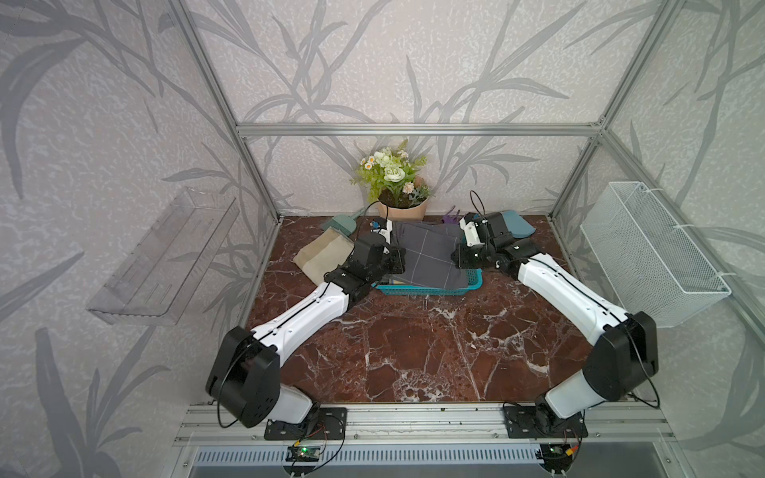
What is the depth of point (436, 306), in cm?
96.9
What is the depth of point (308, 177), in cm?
113.5
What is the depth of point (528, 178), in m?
1.154
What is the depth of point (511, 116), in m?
0.962
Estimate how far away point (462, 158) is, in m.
1.082
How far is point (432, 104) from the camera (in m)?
0.928
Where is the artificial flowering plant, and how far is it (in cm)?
(389, 175), 91.3 cm
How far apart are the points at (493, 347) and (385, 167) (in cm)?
64.0
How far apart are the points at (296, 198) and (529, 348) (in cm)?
101.7
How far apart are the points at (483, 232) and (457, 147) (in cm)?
49.6
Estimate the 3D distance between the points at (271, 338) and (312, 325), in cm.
7.4
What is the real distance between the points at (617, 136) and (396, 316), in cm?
90.4
